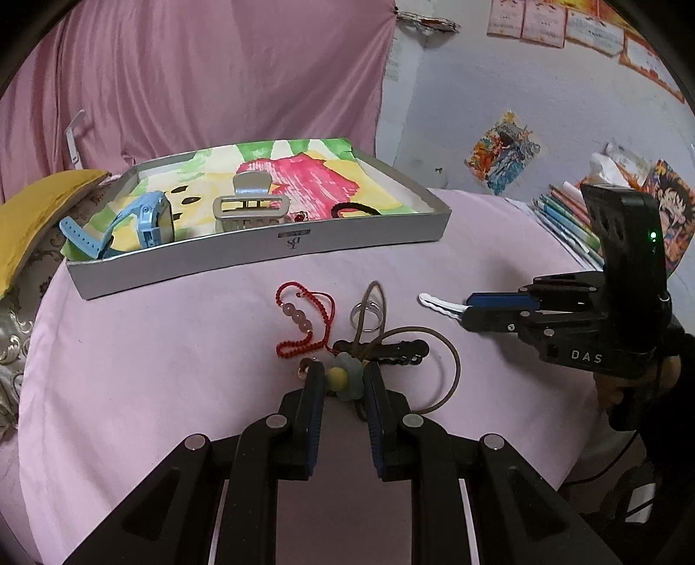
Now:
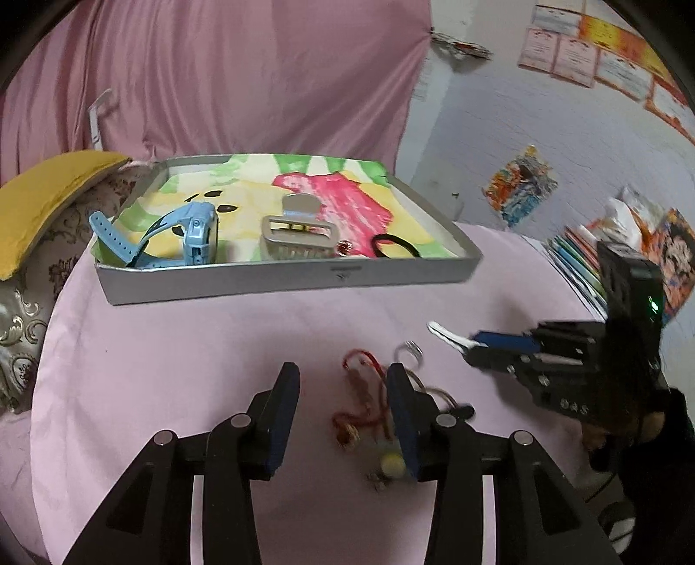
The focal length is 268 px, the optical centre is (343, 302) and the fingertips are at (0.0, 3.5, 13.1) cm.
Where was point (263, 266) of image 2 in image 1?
[209, 239]
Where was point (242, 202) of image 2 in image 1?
[206, 193]
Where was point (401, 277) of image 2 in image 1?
[359, 238]
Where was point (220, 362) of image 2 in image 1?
[183, 338]
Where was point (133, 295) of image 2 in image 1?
[101, 286]
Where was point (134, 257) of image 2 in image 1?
[99, 252]
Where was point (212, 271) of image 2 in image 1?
[164, 251]
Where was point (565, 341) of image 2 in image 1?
[565, 293]
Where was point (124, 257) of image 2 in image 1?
[91, 253]
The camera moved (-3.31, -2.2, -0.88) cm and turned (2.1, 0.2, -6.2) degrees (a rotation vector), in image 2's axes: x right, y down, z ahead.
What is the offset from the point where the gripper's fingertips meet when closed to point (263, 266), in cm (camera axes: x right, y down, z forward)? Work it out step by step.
Same point in image 1: (209, 239)
Lens distortion: too large to triangulate
Estimated depth ≈ 18.3 cm
Right of the camera ≈ -5.7 cm
Down from the camera ≈ -2.6 cm
From the fingertips = (right, down, depth) - fingertips = (-5.7, -2.6, 18.3) - (0.0, 3.5, 13.1) = (-5.7, -6.1, 5.2) cm
Is that point where the fingertips would close? no
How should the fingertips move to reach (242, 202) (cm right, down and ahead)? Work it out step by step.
Same point in image 1: (206, 193)
Lens distortion: too large to triangulate
Estimated depth ≈ 29.8 cm
Right of the camera ≈ -12.4 cm
Down from the camera ≈ -12.3 cm
From the fingertips = (right, down, depth) - fingertips = (-12.4, -12.3, 29.8) - (0.0, 3.5, 13.1) = (-12.4, -15.8, 16.7) cm
Is that point where the fingertips would close? no
